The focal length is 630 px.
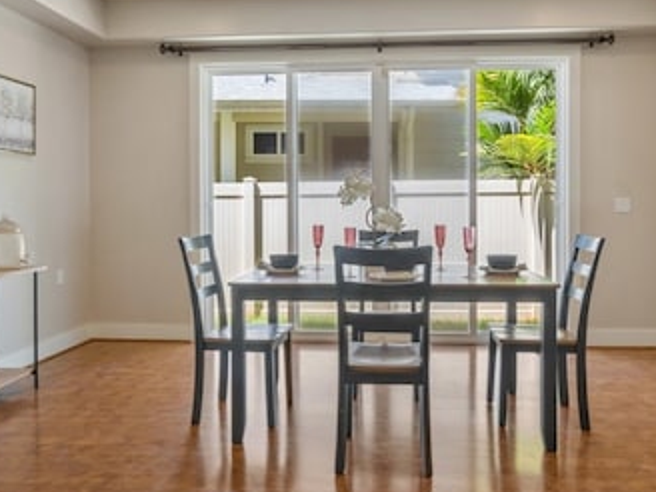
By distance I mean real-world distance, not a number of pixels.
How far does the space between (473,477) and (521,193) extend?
9.97ft

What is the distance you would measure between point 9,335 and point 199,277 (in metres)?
1.68

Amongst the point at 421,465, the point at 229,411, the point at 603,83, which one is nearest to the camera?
the point at 421,465

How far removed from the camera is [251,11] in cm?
478

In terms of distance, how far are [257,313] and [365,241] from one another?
1819 millimetres

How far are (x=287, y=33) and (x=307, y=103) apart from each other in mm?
635

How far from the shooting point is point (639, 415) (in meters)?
3.33

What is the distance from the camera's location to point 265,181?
534 centimetres

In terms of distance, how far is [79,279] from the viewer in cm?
519

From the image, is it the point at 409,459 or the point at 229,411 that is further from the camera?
the point at 229,411

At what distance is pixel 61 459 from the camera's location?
2904 mm

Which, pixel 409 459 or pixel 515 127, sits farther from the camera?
pixel 515 127

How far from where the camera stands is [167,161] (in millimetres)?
5256

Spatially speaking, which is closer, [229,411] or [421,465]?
[421,465]

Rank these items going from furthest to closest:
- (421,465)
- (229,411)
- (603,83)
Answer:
(603,83) → (229,411) → (421,465)

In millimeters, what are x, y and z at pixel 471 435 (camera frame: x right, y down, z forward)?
(694, 906, 3074)

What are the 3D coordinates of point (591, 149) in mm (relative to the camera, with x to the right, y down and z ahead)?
(2069, -763, 4839)

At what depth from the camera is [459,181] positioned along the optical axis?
5082 millimetres

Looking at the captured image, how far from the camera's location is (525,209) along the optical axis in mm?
5137

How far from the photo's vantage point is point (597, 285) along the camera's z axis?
16.1 ft

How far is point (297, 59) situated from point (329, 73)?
282mm

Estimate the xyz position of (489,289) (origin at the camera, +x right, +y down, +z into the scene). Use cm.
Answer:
(73, 19, 285)

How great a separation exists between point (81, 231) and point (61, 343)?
0.89 meters
